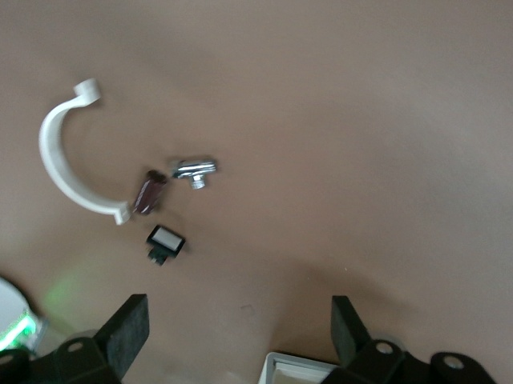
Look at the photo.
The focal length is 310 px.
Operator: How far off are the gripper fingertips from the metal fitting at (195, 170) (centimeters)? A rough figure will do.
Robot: around 27 centimeters
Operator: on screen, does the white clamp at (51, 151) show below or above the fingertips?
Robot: above
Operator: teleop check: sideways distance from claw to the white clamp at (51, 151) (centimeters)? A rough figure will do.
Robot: 28 centimeters to the left
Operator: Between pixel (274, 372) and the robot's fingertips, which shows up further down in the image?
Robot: pixel (274, 372)
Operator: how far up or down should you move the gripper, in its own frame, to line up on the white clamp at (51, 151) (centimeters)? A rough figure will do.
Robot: 10 centimeters up
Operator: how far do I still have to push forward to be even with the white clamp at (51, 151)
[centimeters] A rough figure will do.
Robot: around 27 centimeters
